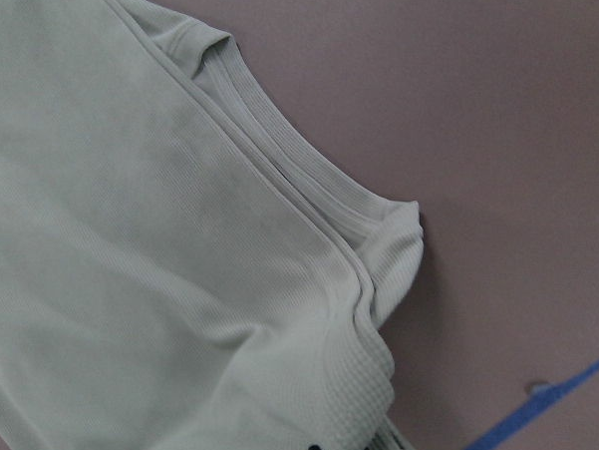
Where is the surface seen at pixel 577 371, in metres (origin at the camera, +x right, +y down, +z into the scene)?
(0.157, 0.083, 0.259)

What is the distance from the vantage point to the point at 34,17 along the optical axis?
34.1 cm

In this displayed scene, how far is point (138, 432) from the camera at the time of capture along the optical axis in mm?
341

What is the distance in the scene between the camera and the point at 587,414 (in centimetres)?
25.9

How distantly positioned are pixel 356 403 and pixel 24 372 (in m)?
0.32

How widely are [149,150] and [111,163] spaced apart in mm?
34

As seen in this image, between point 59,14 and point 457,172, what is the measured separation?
11.84 inches

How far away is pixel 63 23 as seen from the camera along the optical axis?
1.094ft

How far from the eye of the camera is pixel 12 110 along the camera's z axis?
1.160ft

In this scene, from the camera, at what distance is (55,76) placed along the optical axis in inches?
13.43

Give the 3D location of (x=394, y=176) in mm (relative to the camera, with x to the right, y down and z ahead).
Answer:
(58, -30, 281)

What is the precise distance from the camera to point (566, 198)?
25.7 cm

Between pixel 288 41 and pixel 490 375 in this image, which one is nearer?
pixel 490 375

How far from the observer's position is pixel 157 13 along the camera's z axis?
1.037 ft

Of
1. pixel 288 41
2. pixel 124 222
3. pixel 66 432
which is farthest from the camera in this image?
pixel 66 432

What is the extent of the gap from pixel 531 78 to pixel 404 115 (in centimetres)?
7.2

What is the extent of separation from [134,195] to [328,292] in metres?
0.16

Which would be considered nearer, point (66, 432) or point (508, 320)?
point (508, 320)

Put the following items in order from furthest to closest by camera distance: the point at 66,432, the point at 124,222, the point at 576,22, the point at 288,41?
1. the point at 66,432
2. the point at 124,222
3. the point at 288,41
4. the point at 576,22

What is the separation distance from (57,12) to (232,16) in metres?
0.14

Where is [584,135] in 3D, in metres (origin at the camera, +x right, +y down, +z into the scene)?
(0.157, -0.049, 0.252)

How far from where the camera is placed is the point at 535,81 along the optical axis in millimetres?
258

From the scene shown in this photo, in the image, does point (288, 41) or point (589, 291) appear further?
point (288, 41)
